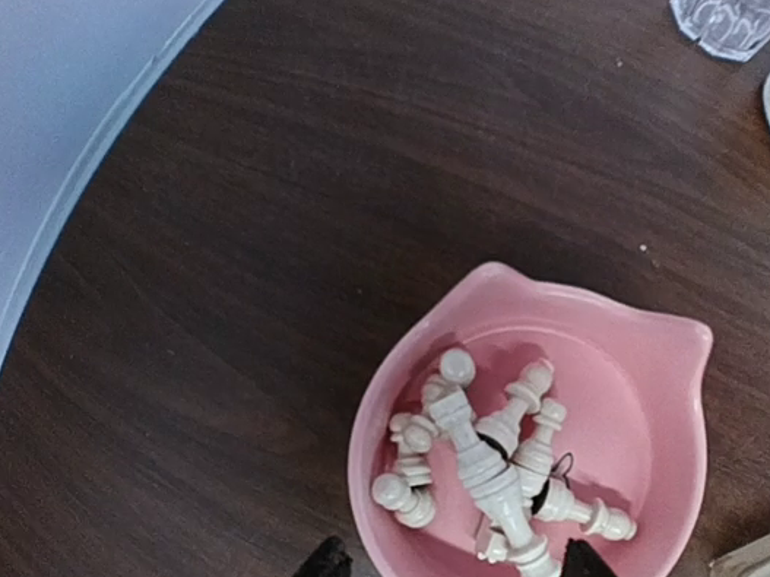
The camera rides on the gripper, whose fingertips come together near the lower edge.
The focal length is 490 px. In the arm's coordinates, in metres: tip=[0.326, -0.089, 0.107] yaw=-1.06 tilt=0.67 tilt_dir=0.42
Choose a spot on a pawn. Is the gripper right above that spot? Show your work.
Pawn: pixel (411, 506)
Where the gripper would land: (440, 505)
Gap right in the picture ≈ -0.012 m
Gap up in the picture ≈ 0.002 m
Picture right, in the arm's axes = (cos(yaw), sin(yaw)) = (cos(-1.06), sin(-1.06)) = (0.489, -0.872)
Picture up, in the arm's axes = (-sin(yaw), cos(yaw)) = (0.872, 0.489)
Move = gap right × picture right + gap up × picture up = -0.012 × (0.489, -0.872) + 0.002 × (0.872, 0.489) = (-0.004, 0.011) m
Target = tip + move = (0.326, -0.089) + (-0.004, 0.011) = (0.322, -0.078) m
Length of the move = √((-0.004)² + 0.011²) = 0.012 m
Lined up (within 0.02 m)? 0.012 < 0.02, so yes
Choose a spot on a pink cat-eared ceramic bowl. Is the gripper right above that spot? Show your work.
Pink cat-eared ceramic bowl: pixel (629, 364)
Where the gripper would land: (440, 505)
Gap right in the picture ≈ 0.074 m
Gap up in the picture ≈ 0.054 m
Picture right, in the arm's axes = (cos(yaw), sin(yaw)) = (cos(-1.06), sin(-1.06)) = (0.489, -0.872)
Picture up, in the arm's axes = (-sin(yaw), cos(yaw)) = (0.872, 0.489)
Move = gap right × picture right + gap up × picture up = 0.074 × (0.489, -0.872) + 0.054 × (0.872, 0.489) = (0.083, -0.038) m
Target = tip + move = (0.326, -0.089) + (0.083, -0.038) = (0.409, -0.127) m
Length of the move = √(0.083² + (-0.038)²) = 0.091 m
Lined up (within 0.02 m)? 0.091 ≥ 0.02, so no
